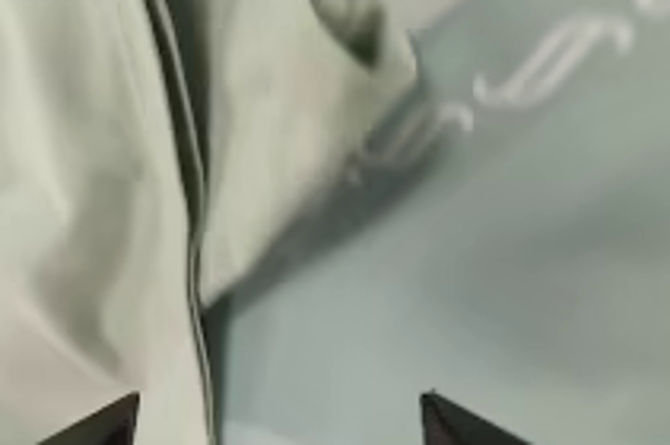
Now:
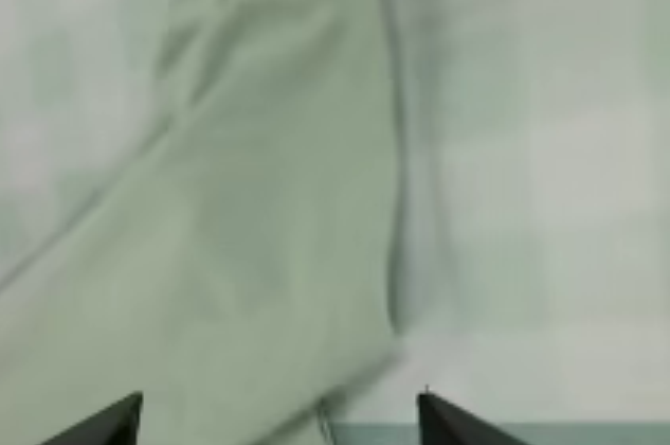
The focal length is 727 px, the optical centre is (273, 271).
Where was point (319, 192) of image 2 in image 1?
out of view
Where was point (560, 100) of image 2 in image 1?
out of view
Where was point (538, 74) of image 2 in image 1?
out of view
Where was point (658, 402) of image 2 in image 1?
out of view
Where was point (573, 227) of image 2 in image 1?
out of view
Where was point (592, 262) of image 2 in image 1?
out of view
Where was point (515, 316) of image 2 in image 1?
out of view
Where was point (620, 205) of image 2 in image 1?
out of view
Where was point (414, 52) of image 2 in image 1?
out of view
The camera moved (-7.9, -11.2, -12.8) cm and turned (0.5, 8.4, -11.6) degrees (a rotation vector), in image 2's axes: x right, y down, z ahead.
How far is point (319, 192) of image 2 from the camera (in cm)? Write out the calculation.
In image 1: out of view, so can't triangulate
Depth ≈ 34.1 cm
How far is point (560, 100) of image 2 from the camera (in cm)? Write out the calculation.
In image 1: out of view, so can't triangulate
Depth ≈ 26.7 cm
